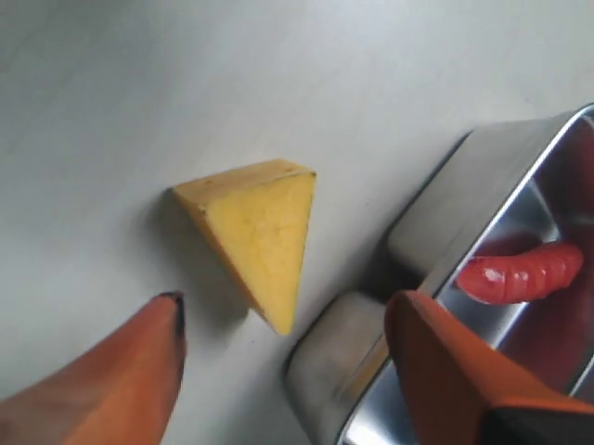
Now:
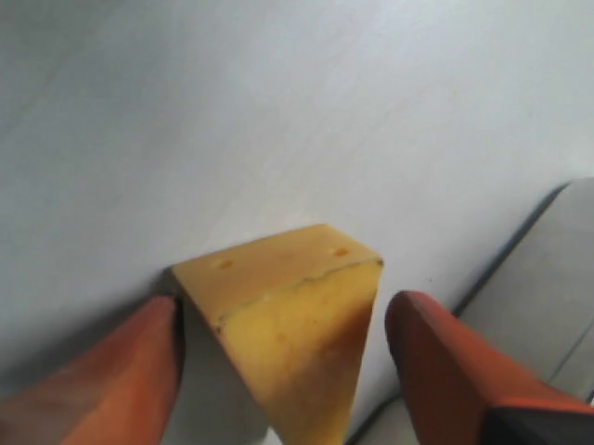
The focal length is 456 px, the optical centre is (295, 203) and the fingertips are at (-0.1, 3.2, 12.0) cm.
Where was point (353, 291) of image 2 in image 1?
[294, 193]
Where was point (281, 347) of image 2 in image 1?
[247, 227]
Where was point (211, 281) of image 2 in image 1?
[197, 190]
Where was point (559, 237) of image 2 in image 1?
[466, 168]
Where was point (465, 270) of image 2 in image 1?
[394, 196]
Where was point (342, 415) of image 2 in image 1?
[294, 283]
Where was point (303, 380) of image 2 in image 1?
[265, 253]
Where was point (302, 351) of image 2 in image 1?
[261, 232]
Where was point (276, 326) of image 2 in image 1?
[243, 213]
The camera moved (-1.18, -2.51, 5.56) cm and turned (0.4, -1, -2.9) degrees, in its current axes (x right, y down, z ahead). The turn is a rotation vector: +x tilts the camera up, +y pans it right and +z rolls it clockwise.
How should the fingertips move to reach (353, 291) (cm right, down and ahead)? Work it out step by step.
In image 1: (294, 193)
Lens distortion: small
With the camera's turn undone = (294, 193) rotated by (-0.4, 1, 2.9) degrees = (302, 196)
Shift in y = 196 - 291 = -95 px
Pixels from centre = 196 - 203 = -7 px
Depth = (focal length * move down - pixels from centre * move ahead) / shift = (456 * (-2.51) - (-7) * 5.56) / (-95) = (-1144.56 - (-38.92)) / (-95) = -1105.64 / (-95) = 11.6 cm
Right of the camera = (x - centre x) * depth / focal length = (353 - 295) * 11.6 / 456 = 1.5 cm
Down from the camera = (y - centre y) * depth / focal length = (291 - 203) * 11.6 / 456 = 2.2 cm
From the fingertips = (right, down, depth) - fingertips = (1.5, 2.2, 11.6) - (-0.1, 3.2, 12.0) = (1.6, -1.0, -0.4) cm
Is that point where the fingertips would close? maybe
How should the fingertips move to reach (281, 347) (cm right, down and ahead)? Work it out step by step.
In image 1: (247, 227)
Lens distortion: small
With the camera's turn undone = (247, 227) rotated by (-0.4, 1, 2.9) degrees = (254, 228)
Shift in y = 228 - 347 = -119 px
Pixels from centre = 228 - 203 = 25 px
Depth = (focal length * move down - pixels from centre * move ahead) / shift = (456 * (-2.51) - 25 * 5.56) / (-119) = (-1144.56 - 139) / (-119) = -1283.56 / (-119) = 10.8 cm
Right of the camera = (x - centre x) * depth / focal length = (281 - 295) * 10.8 / 456 = -0.3 cm
Down from the camera = (y - centre y) * depth / focal length = (347 - 203) * 10.8 / 456 = 3.4 cm
From the fingertips = (right, down, depth) - fingertips = (-0.3, 3.4, 10.8) - (-0.1, 3.2, 12.0) = (-0.2, 0.2, -1.2) cm
Is that point where the fingertips would close? yes
